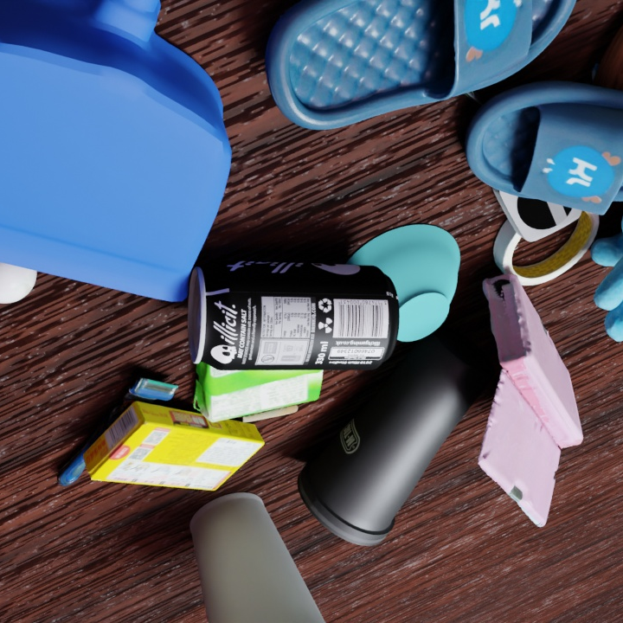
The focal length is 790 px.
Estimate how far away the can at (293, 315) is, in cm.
59.1
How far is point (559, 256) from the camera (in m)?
0.686
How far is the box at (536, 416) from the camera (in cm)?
73.8
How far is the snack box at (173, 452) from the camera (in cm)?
69.4
